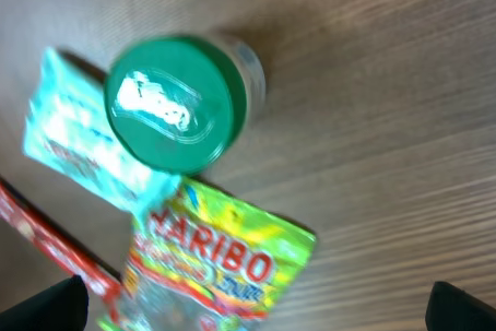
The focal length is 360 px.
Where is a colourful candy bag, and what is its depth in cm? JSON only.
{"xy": [220, 256], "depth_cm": 26.8}
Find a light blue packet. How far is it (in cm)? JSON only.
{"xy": [71, 142], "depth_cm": 25.7}
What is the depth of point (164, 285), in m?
0.281
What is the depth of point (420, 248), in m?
0.256
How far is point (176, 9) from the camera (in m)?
0.233
